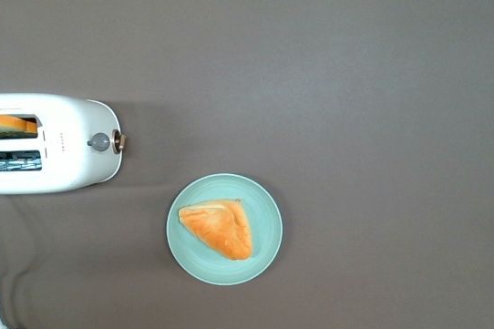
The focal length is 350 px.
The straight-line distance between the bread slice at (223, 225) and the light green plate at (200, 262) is 9.4 cm.
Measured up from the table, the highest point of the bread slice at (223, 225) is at 4.6 cm.
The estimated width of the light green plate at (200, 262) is 19.9 cm.
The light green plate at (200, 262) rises 1.7 cm from the table.
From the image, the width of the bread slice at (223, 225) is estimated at 10.4 cm.
